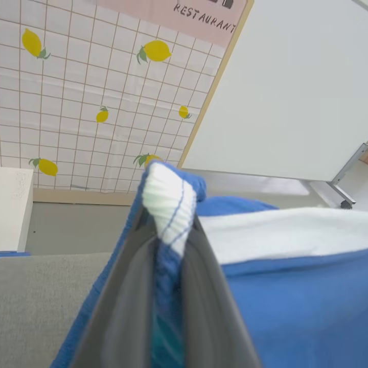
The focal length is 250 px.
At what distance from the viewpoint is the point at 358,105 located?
1261 millimetres

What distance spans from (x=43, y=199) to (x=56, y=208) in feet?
0.174

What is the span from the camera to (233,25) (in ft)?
2.058

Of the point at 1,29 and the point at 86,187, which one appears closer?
the point at 1,29

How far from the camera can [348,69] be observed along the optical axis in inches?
42.91

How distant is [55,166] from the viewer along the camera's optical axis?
2.370 feet

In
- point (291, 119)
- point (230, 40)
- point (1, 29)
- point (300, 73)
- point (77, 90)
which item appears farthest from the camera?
point (291, 119)

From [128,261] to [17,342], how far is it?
0.842 feet

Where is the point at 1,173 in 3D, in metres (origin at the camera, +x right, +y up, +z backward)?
(-0.515, 0.029, -0.647)

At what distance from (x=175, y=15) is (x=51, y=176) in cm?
56.5

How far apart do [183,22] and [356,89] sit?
0.991m

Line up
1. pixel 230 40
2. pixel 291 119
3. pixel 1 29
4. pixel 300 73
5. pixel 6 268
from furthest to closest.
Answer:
pixel 291 119, pixel 300 73, pixel 230 40, pixel 1 29, pixel 6 268

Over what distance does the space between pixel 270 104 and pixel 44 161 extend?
901 millimetres

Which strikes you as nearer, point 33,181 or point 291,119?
point 33,181

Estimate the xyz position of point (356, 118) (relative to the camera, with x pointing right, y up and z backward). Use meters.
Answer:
(0.864, 0.329, -1.321)

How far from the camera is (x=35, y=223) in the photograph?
734 millimetres

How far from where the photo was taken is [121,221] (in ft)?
2.858

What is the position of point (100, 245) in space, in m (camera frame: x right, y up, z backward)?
(-0.262, -0.196, -0.768)

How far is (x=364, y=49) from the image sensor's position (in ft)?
3.437

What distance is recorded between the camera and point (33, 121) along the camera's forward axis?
0.607 meters

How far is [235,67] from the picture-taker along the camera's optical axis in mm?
904

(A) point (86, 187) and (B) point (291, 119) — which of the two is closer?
(A) point (86, 187)

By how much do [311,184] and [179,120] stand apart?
49.37 inches
